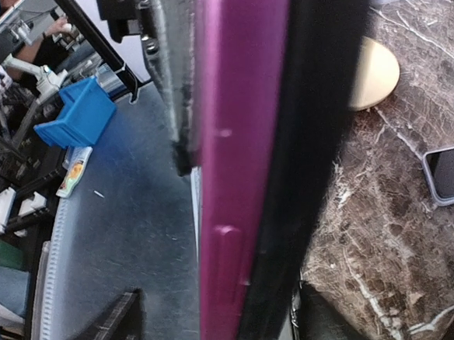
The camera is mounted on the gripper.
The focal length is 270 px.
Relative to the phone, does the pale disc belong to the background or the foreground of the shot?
the background
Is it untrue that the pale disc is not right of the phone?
no
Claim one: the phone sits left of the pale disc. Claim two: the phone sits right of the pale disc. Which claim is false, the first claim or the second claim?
the first claim
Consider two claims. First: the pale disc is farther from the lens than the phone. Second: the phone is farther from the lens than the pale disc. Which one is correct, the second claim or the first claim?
the first claim
